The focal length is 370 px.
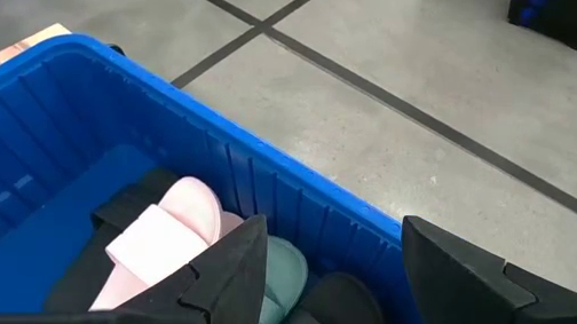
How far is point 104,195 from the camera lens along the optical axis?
578 millimetres

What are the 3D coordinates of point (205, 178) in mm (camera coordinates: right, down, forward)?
(-105, 21, 483)

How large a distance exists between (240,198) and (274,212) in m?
0.055

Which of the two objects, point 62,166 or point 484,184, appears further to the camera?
point 484,184

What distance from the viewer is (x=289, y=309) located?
0.369 metres

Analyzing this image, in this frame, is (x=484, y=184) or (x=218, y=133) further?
(x=484, y=184)

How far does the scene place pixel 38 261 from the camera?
521 millimetres

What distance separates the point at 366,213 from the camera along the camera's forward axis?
32.3 cm

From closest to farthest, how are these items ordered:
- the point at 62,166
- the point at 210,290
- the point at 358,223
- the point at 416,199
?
1. the point at 210,290
2. the point at 358,223
3. the point at 62,166
4. the point at 416,199

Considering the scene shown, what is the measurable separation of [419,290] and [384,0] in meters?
2.548

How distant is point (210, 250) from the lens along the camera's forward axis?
3.09 inches

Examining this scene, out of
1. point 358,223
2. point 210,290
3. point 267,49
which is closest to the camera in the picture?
point 210,290

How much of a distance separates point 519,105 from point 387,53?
29.08 inches

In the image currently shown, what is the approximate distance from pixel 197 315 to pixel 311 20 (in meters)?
2.338

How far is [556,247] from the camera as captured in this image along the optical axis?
141.4 centimetres

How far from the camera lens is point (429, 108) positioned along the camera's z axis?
1.834 meters

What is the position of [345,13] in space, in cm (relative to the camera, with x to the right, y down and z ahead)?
(34.7, -90.5, 226.0)

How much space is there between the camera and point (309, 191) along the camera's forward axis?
13.45 inches

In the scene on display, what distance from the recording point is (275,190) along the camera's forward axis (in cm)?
38.0

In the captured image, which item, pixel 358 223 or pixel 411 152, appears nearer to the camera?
pixel 358 223

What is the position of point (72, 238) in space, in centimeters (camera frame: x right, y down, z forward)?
(-30.5, 10.9, 54.0)

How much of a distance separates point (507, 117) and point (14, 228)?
196.9 centimetres

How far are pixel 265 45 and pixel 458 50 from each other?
1.097 meters
